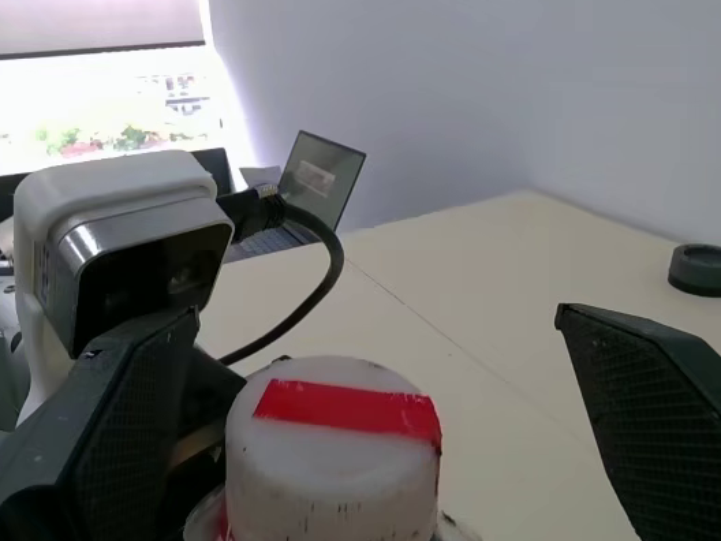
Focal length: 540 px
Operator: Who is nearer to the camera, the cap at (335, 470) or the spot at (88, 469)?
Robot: The spot at (88, 469).
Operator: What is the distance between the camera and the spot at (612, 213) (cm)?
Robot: Roughly 73.4 centimeters.
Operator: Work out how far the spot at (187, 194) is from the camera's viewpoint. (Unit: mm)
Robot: Roughly 126 millimeters.
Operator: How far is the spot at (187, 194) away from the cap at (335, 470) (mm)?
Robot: Roughly 75 millimeters.
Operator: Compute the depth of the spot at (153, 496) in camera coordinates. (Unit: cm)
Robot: Roughly 7.5 centimeters.
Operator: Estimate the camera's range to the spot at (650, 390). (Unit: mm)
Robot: Roughly 78 millimeters.
